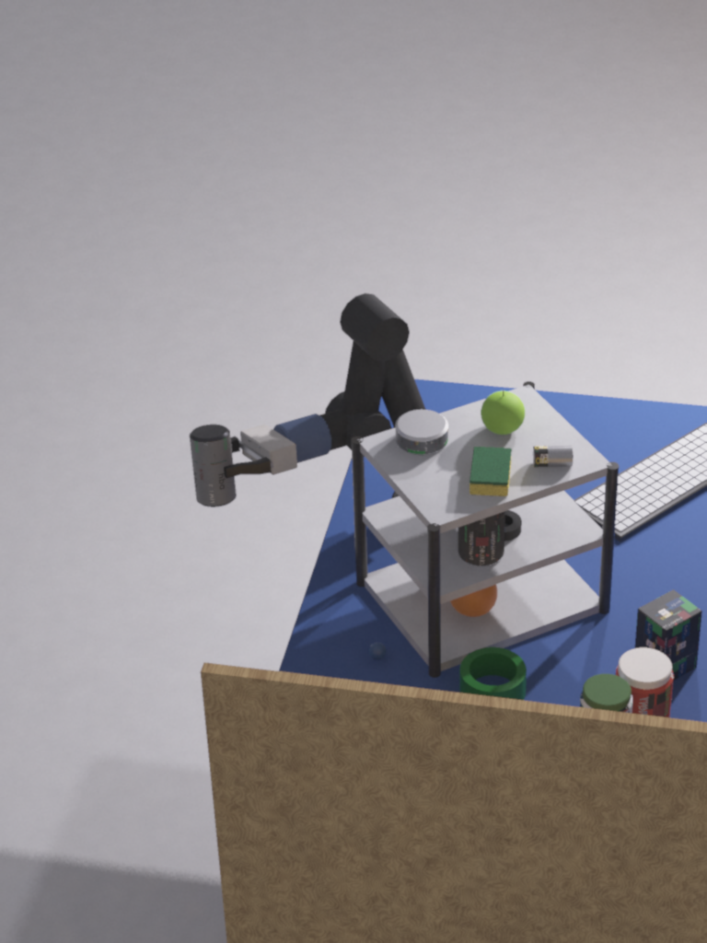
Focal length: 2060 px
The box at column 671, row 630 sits 3.2 m from the camera.
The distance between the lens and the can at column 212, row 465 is 3.3 m.
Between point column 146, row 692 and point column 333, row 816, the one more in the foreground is point column 333, row 816.
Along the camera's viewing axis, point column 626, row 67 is 7.0 m out.
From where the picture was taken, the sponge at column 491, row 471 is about 3.2 m away.
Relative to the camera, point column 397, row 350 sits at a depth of 3.4 m.
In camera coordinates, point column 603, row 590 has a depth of 3.4 m.
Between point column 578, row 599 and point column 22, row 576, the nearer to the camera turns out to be point column 578, row 599.
